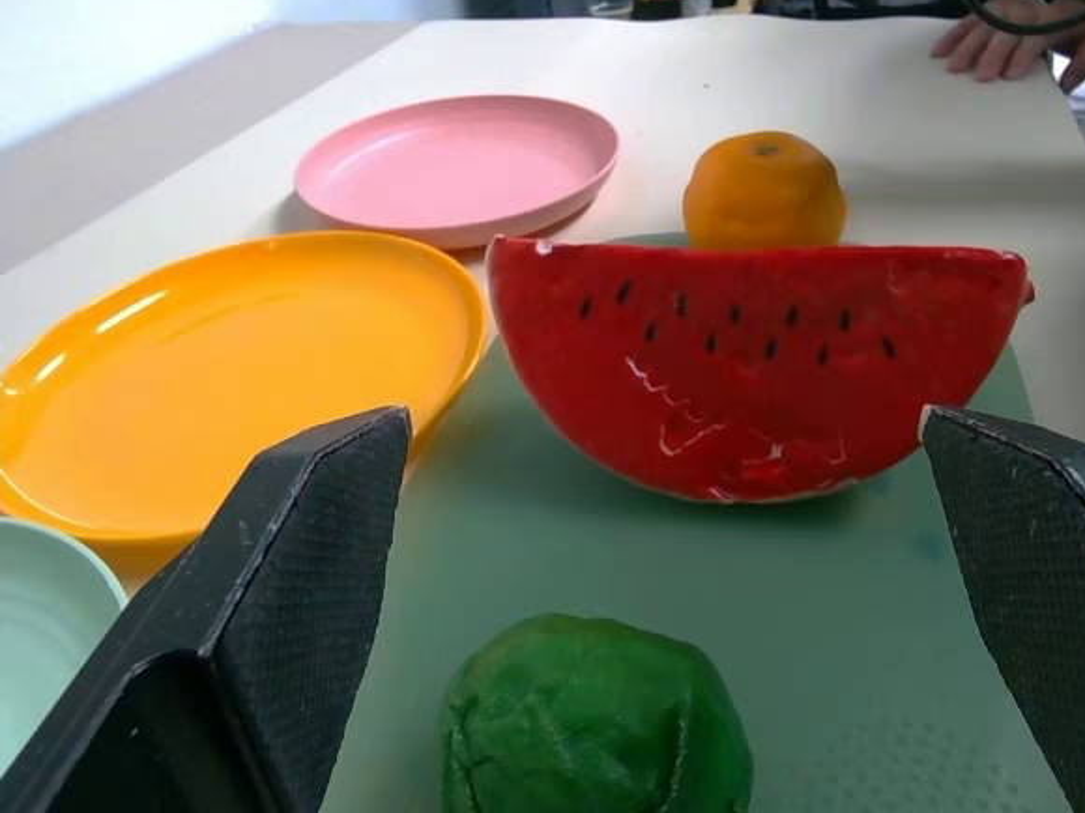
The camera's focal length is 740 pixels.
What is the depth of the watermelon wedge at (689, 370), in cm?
20.6
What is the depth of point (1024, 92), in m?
0.530
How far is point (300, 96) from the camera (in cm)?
66.3
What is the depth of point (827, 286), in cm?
19.8
